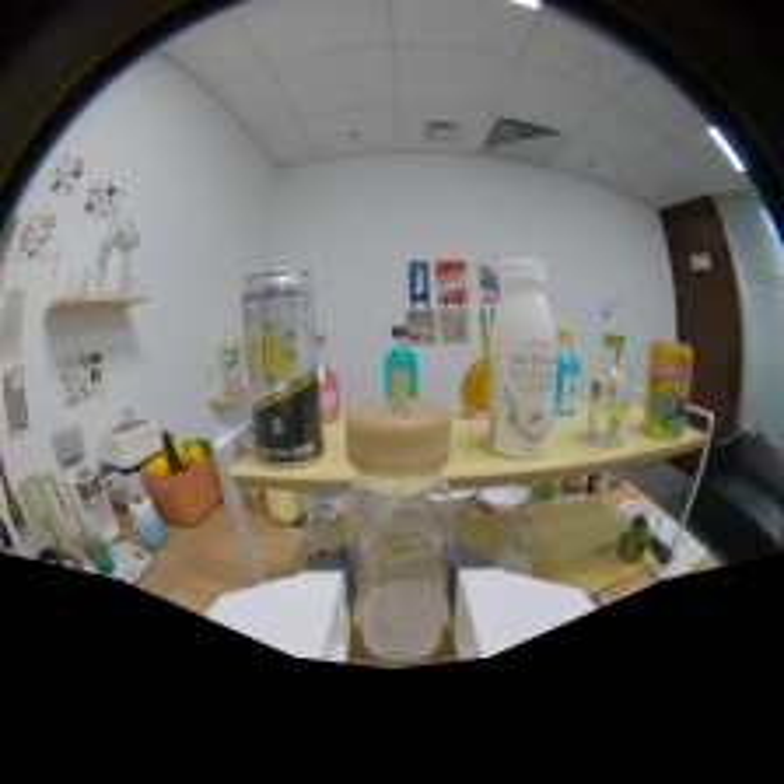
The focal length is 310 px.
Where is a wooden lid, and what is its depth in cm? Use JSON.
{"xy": [400, 439], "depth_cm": 8.4}
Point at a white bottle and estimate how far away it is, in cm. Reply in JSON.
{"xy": [523, 358], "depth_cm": 19.6}
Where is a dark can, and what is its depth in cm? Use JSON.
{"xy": [281, 365], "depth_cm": 19.8}
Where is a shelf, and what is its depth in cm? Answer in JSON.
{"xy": [579, 460], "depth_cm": 19.8}
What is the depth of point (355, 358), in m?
2.063
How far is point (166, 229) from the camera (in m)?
0.823
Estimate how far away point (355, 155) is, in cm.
177.1
